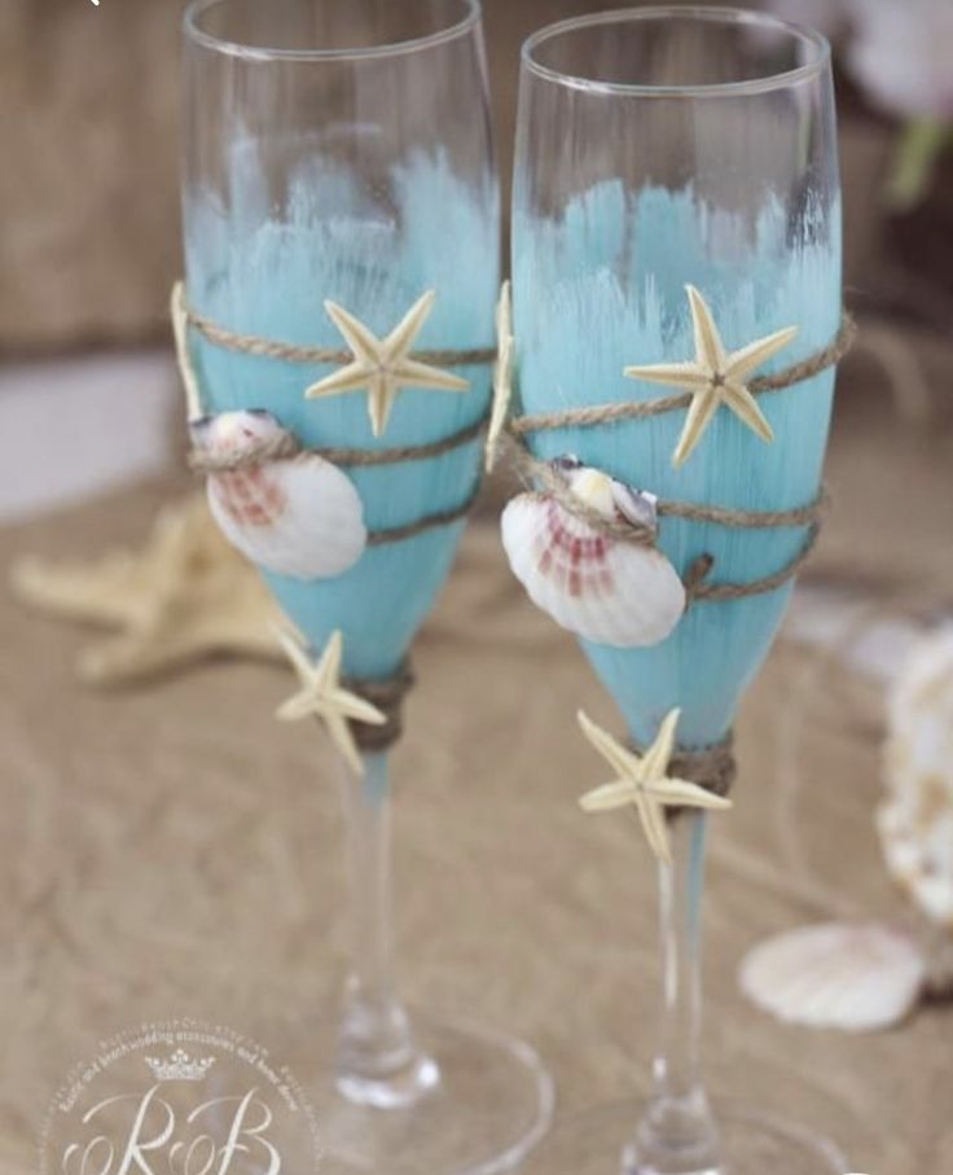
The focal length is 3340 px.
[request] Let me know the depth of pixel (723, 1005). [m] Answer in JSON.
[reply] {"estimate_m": 0.652}
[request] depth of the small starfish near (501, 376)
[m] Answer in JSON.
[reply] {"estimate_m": 0.537}
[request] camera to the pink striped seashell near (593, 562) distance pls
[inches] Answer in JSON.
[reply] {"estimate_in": 20.5}
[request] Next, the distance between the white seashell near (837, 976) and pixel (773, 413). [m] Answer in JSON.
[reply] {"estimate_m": 0.165}
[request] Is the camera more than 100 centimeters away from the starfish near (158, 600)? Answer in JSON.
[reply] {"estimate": false}
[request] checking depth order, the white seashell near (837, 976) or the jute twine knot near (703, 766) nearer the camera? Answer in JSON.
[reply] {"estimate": "jute twine knot"}
